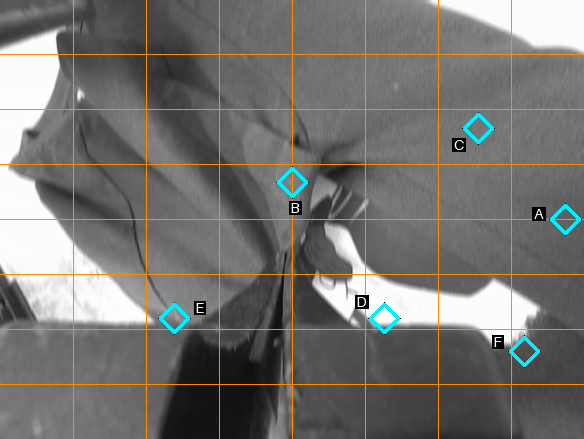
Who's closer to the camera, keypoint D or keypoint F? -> keypoint F
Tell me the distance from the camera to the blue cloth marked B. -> ~6.3in
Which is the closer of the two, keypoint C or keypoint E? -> keypoint C
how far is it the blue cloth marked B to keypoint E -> ~5.2in
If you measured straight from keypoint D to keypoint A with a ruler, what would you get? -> ~3.3in
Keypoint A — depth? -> ~4.8in
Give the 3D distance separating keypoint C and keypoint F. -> ~3.5in
